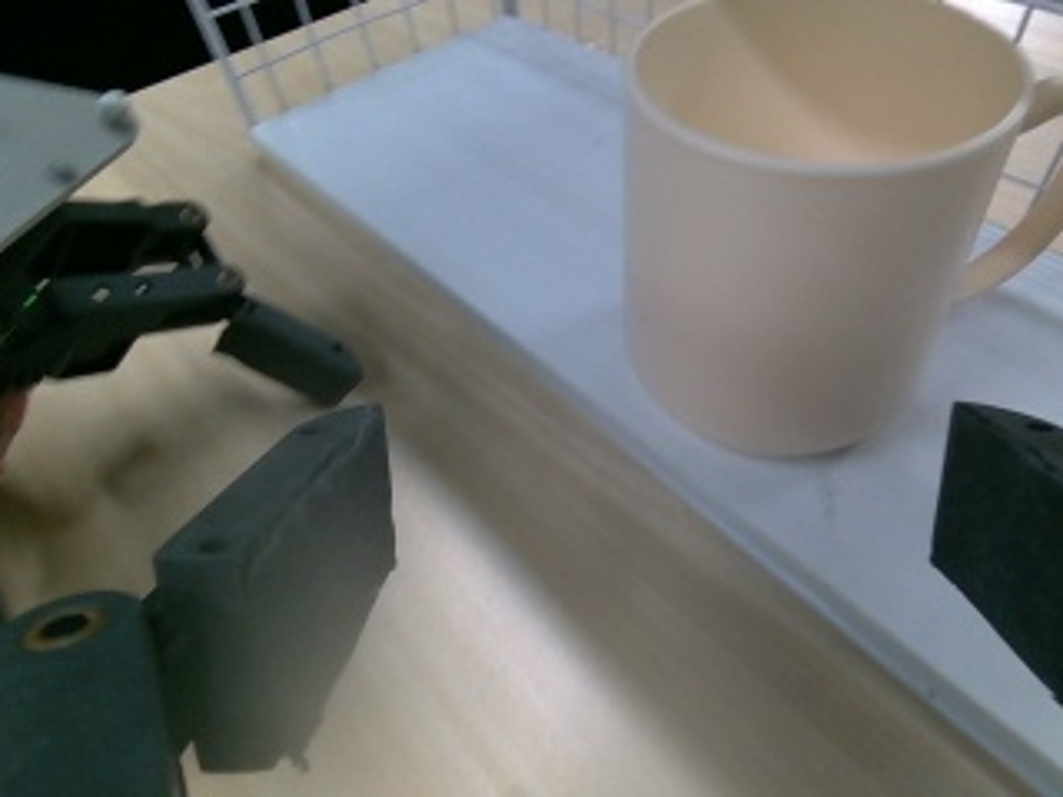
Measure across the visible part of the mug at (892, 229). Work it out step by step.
Actual size ≈ 11.0 cm
Opposite edges: (629, 229), (1061, 229)
Size in pixels = 1061 - 629 = 432 px
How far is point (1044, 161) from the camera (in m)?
0.29
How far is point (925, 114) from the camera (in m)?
0.18
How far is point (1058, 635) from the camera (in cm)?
7.8
